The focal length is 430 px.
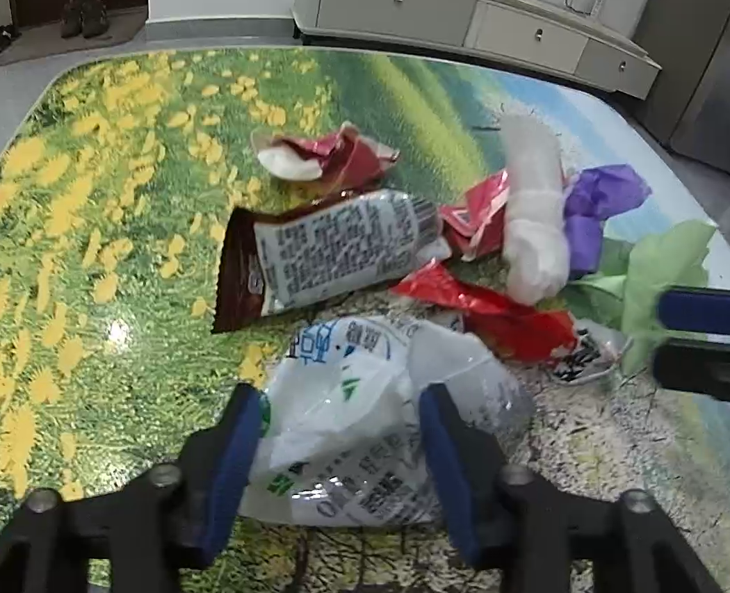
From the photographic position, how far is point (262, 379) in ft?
0.473

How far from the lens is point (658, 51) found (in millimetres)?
1596

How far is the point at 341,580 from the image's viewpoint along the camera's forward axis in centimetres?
10.8

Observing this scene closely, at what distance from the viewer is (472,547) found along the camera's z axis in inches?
2.63

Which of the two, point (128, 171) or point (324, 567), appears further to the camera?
point (128, 171)

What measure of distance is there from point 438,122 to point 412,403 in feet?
0.749

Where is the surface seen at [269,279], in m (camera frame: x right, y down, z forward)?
(-0.033, -0.006, 0.144)

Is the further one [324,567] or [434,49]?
[434,49]

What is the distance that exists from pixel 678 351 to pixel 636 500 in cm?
7.0

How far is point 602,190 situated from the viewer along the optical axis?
0.176 metres

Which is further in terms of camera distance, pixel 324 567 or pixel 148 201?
pixel 148 201

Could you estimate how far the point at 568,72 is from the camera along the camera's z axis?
5.223 ft

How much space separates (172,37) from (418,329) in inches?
71.61

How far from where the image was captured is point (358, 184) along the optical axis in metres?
0.207

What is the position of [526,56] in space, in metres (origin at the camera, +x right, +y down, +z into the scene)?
(0.696, -0.999, 1.503)

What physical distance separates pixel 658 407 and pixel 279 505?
0.582ft

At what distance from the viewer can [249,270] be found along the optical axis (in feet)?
0.464
